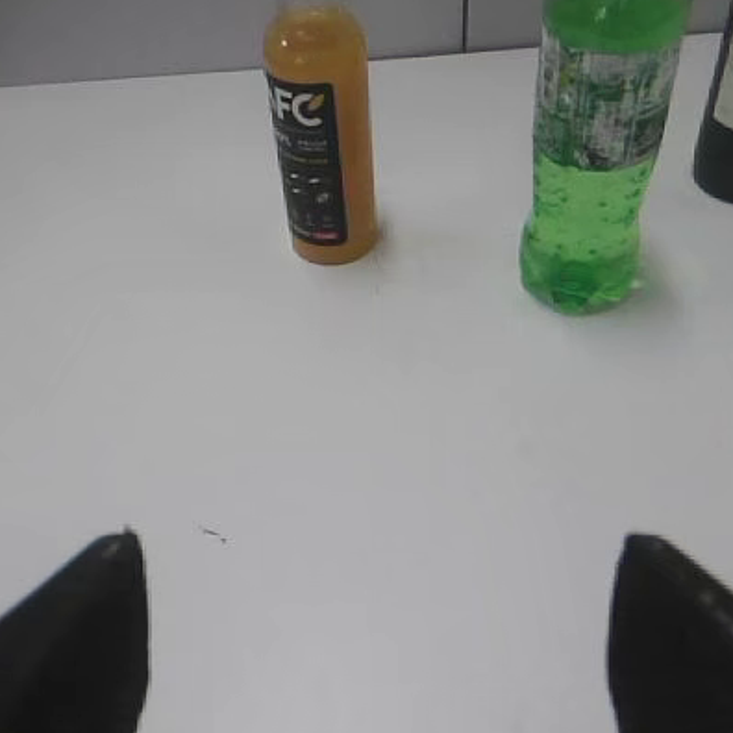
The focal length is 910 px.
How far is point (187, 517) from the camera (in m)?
0.408
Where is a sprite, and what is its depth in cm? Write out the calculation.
Pixel: (598, 128)
Edge pixels: (533, 119), (664, 132)
Span in pixels = sqrt((664 - 533)**2 + (132 - 119)**2) = 132 px
Physical span ~ 5.8 cm
Distance = focal length * physical span / span in pixels = 910 * 5.8 / 132 = 40.0 cm
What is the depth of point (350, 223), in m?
0.506
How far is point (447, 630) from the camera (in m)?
0.362
